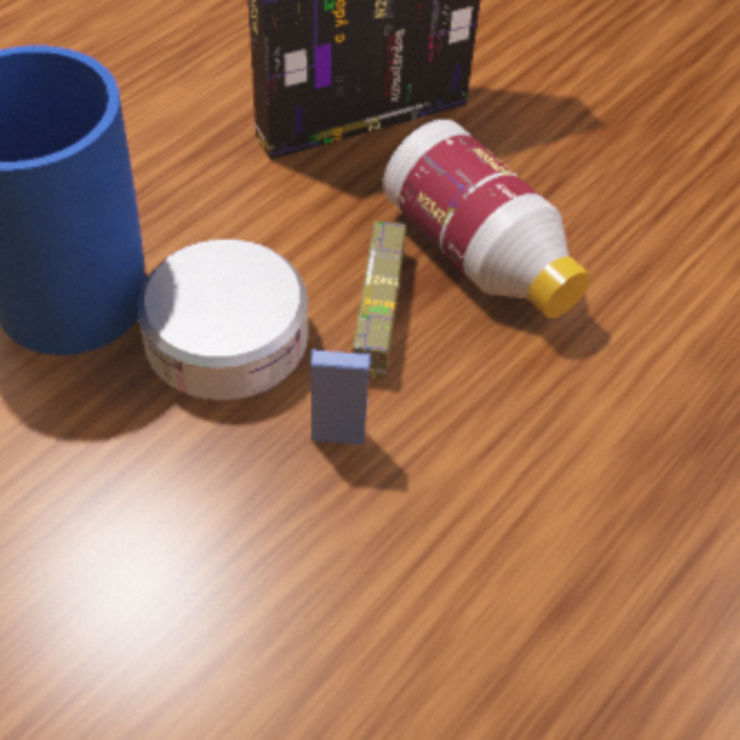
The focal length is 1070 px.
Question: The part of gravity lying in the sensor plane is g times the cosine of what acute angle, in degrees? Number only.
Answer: 52

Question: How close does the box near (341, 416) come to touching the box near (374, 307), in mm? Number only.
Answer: 33

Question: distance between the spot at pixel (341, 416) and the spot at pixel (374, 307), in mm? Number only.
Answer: 70

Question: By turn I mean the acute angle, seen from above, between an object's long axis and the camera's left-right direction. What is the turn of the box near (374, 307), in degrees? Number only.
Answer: 83

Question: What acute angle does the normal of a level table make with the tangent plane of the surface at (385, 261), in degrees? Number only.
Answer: 90

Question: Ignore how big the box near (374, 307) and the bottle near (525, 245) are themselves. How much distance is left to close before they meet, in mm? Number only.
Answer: 6

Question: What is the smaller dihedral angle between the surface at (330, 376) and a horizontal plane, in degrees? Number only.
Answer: 88

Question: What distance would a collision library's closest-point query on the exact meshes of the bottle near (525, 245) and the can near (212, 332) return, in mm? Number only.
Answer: 77

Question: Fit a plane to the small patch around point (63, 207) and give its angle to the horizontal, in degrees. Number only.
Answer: 89

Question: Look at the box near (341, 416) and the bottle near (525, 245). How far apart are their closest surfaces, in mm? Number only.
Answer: 99

